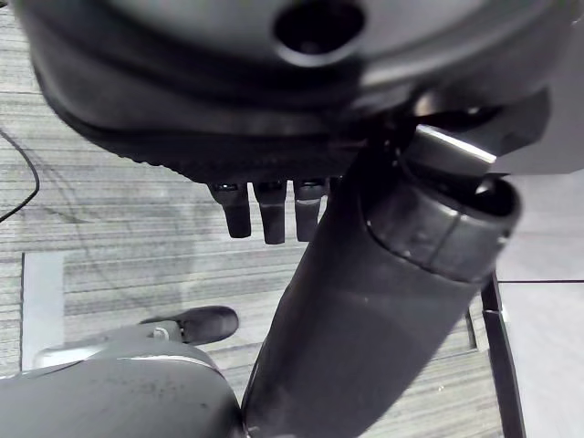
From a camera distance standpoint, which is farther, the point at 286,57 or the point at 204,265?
the point at 204,265

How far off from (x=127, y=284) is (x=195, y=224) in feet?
0.55

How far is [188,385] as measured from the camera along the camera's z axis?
0.15 m

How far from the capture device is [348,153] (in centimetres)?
6.3

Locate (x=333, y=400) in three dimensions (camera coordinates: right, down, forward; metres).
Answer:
(0.007, 0.044, 0.073)

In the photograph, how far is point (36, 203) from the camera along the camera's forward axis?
1.673 feet

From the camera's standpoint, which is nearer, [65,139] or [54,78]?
[54,78]

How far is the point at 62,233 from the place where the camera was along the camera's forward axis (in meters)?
0.51

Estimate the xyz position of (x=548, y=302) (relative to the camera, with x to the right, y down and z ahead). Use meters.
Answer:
(0.550, 0.159, 0.619)

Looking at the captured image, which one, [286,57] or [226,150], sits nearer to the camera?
[286,57]

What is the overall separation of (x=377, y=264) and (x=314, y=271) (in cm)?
1.6

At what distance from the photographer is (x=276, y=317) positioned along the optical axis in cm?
7.8

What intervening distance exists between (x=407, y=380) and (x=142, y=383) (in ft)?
0.44

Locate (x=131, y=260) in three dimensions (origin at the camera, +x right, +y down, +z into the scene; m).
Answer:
(-0.333, 0.055, 0.531)

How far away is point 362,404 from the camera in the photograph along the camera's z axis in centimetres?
7.1

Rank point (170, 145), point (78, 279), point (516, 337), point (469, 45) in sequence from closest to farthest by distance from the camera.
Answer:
point (469, 45)
point (170, 145)
point (78, 279)
point (516, 337)

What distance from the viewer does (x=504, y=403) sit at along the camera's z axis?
29.08 inches

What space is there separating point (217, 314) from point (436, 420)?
585 millimetres

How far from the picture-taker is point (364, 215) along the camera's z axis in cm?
5.2

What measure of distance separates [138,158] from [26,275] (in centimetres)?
63.5

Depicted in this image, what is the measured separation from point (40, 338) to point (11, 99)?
456mm

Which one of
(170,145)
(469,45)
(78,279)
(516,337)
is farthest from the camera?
(516,337)

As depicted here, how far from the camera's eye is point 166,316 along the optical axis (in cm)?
53.3
